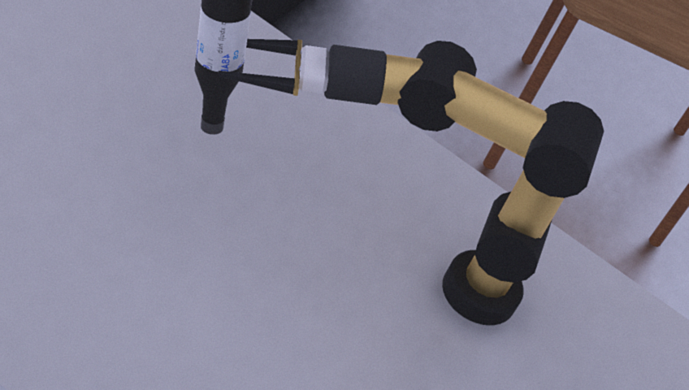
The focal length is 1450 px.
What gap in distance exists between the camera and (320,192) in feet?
6.395

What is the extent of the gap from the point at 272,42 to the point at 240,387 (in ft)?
1.430

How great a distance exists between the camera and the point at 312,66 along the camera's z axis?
178.4 cm

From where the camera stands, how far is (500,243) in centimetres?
178.2

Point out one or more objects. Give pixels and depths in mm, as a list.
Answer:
- bottle (220,55): 1754 mm

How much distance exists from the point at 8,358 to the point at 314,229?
456 millimetres

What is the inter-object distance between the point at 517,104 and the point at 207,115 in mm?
397

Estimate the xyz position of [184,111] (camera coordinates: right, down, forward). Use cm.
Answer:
(-21.8, -11.3, 197.0)

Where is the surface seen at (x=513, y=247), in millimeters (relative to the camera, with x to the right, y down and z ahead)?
(207, 64, 1780)

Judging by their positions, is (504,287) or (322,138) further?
(322,138)

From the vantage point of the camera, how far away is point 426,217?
198.0 cm

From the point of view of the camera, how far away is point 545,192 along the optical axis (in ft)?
5.602

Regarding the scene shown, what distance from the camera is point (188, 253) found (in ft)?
5.932

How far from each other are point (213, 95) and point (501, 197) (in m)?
0.386

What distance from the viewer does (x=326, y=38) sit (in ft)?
10.235

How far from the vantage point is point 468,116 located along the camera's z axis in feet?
5.767

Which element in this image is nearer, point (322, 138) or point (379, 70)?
point (379, 70)

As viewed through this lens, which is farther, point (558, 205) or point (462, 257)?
point (462, 257)
